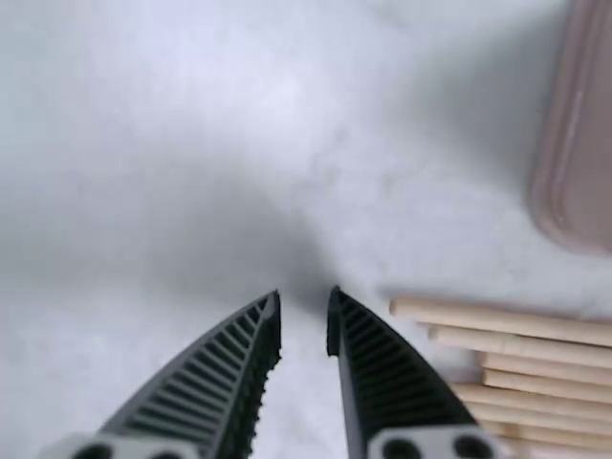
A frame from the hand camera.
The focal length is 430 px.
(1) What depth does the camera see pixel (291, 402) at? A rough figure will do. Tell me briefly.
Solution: Its depth is about 142 mm.
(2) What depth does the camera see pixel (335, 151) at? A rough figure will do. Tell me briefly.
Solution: Its depth is about 122 mm.
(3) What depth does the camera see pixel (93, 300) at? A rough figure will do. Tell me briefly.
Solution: Its depth is about 136 mm.
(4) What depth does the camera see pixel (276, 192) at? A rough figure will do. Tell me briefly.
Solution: Its depth is about 126 mm.
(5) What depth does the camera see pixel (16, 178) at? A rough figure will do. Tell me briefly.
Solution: Its depth is about 127 mm.
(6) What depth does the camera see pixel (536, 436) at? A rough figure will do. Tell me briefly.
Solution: Its depth is about 134 mm.
